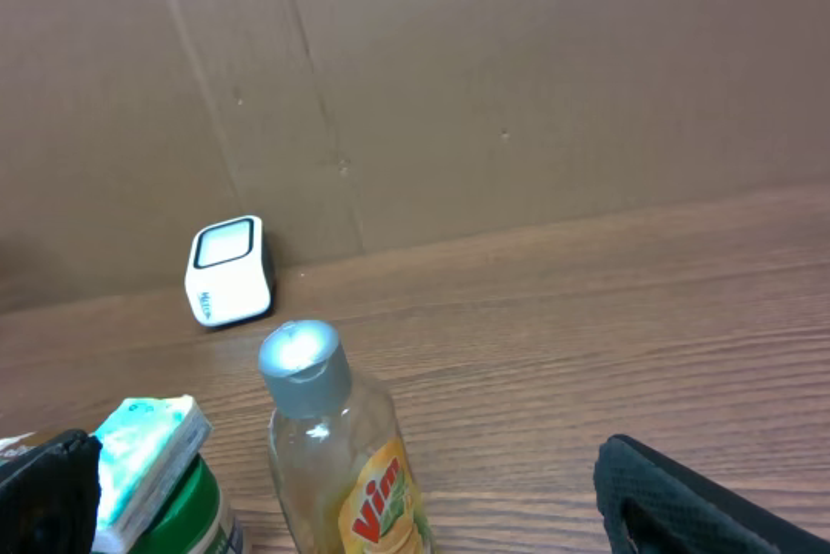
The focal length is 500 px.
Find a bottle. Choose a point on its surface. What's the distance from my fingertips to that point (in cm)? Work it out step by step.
Where the fingertips would meet: at (357, 458), depth ≈ 9.5 cm
Bottle: at (340, 468), depth ≈ 18.6 cm
Forward = object depth − fingertip depth = 18.6 − 9.5 = 9.1 cm
Right of the fingertips ≈ -0.7 cm
Down from the fingertips ≈ 3.7 cm
Distance = √(forward² + right² + down²) = √(9.1² + (-0.7)² + 3.7²) = 9.8 cm
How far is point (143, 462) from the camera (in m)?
0.23
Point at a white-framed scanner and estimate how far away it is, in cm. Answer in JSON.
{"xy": [231, 266], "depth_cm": 55.1}
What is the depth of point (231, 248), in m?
0.58
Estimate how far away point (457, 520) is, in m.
0.28
